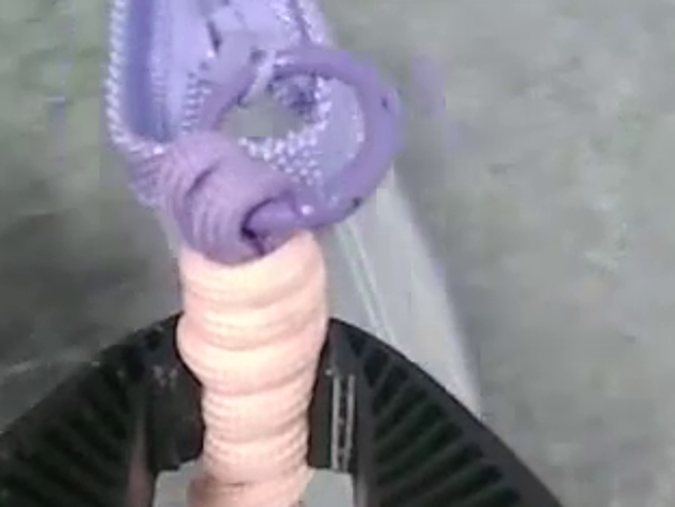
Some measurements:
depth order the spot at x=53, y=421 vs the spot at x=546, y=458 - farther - the spot at x=546, y=458
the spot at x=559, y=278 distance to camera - 0.370 meters
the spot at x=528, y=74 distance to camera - 0.367 meters
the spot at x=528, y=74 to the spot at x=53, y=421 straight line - 0.291 meters
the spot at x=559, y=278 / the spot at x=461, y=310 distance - 0.043 meters
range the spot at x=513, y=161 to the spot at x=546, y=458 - 0.107 meters
